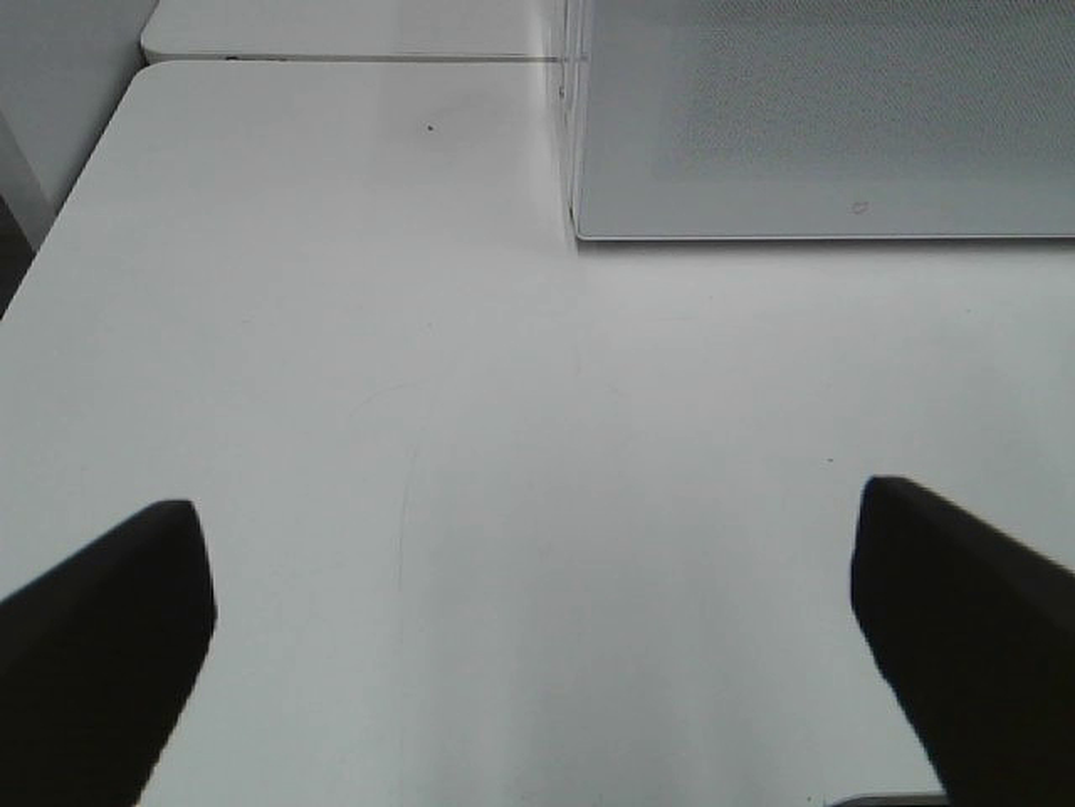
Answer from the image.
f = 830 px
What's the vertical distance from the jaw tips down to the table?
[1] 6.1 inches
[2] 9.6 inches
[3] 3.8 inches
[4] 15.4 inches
2
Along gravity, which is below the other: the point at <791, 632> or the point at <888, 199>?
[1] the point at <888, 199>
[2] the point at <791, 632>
2
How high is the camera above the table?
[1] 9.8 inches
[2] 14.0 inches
2
